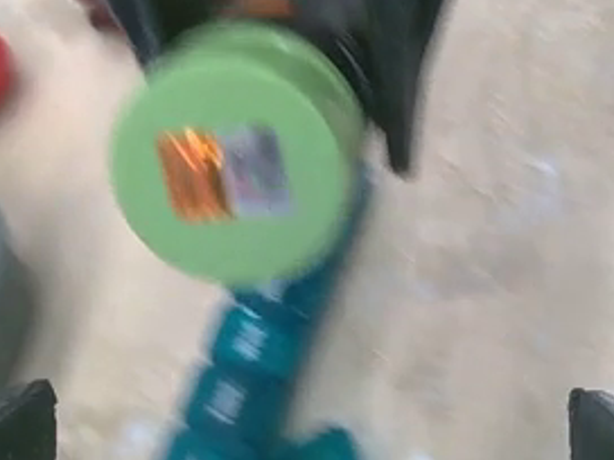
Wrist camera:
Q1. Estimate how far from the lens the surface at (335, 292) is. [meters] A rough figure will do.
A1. around 0.40 m

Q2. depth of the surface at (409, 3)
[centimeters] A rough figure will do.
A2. around 20 cm

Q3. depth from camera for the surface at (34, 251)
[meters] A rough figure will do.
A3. around 0.47 m

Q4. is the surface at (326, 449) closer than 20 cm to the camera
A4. no

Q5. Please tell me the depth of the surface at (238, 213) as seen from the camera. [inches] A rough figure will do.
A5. around 7 in

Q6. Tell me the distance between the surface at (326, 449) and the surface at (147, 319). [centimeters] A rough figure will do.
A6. around 12 cm

